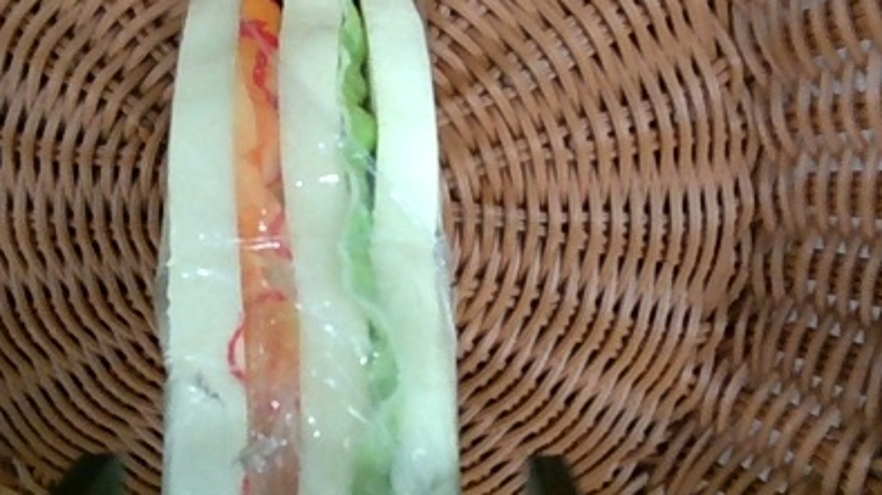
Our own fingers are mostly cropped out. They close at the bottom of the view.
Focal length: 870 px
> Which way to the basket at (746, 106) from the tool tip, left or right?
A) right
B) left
A
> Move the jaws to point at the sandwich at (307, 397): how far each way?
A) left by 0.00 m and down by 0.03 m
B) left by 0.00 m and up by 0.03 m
B
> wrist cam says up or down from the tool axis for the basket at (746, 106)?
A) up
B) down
A
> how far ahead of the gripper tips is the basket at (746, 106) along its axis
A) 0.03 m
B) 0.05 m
B
